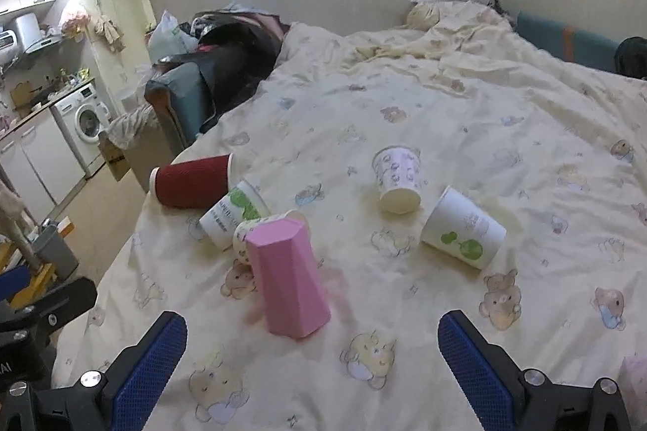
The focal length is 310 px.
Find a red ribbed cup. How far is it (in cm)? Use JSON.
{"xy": [193, 187], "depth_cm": 41.3}
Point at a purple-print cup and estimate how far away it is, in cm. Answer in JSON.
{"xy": [399, 180], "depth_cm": 36.4}
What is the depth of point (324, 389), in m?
0.228
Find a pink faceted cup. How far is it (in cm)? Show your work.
Position in the image: (287, 277)
Edges: (257, 285), (317, 269)
Span in pixels = √((317 − 257)² + (285 − 269)²) = 62 px
Real span ≈ 5.4 cm
Distance = focal length × real span ÷ span in pixels = 310 × 5.4 ÷ 62 = 27.0 cm
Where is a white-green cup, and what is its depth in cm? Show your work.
Position in the image: (232, 215)
Edges: (208, 236), (259, 195)
Span in pixels = √((259 − 208)² + (236 − 195)²) = 65 px
Real span ≈ 8.2 cm
Distance = focal length × real span ÷ span in pixels = 310 × 8.2 ÷ 65 = 39.1 cm
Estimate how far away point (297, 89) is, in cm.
77.5
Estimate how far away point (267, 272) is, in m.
0.249
